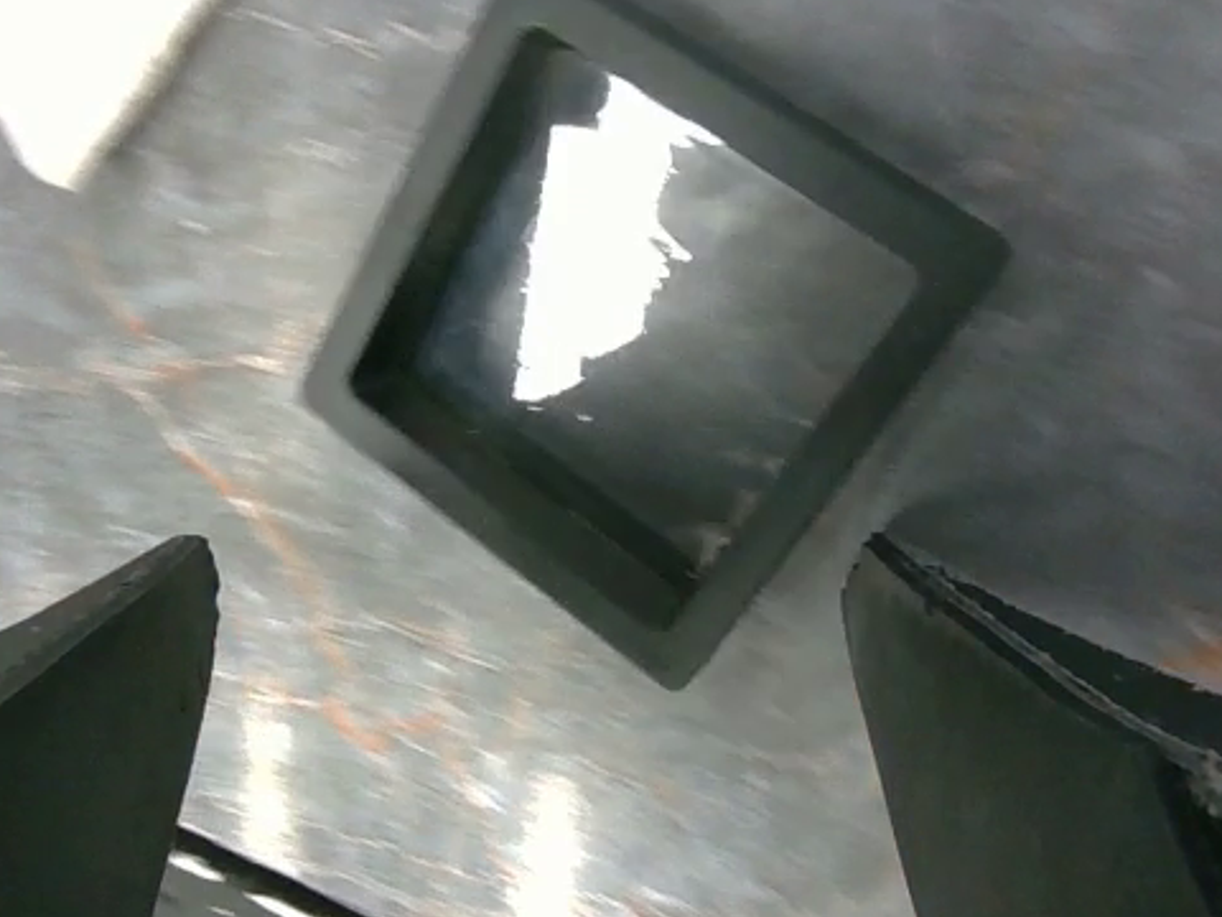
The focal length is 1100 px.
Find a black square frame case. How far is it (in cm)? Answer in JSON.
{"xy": [663, 294], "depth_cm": 15.5}
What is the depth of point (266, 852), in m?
0.222
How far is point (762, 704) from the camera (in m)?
0.165
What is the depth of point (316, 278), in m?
0.180
